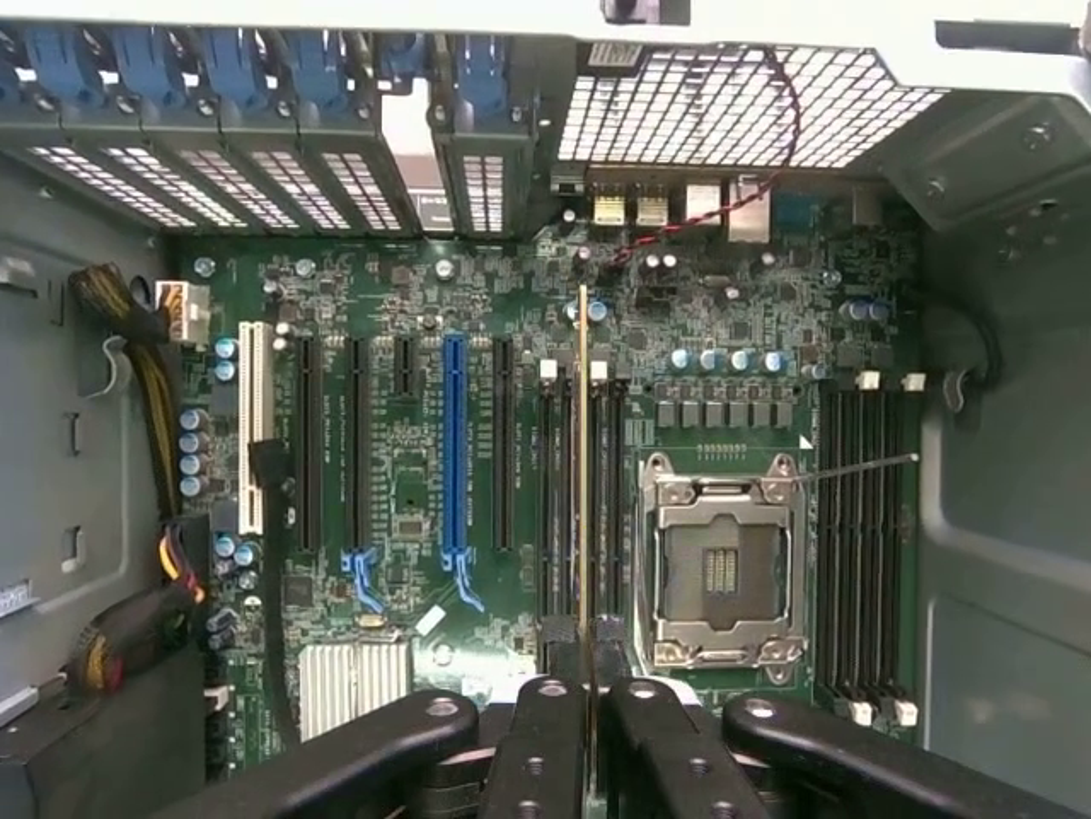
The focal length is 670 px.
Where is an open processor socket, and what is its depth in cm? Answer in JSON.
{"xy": [716, 574], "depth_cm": 29.3}
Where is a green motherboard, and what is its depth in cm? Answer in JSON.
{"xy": [408, 495], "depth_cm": 28.7}
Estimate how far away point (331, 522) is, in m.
0.286
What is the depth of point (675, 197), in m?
0.277
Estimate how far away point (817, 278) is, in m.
0.298
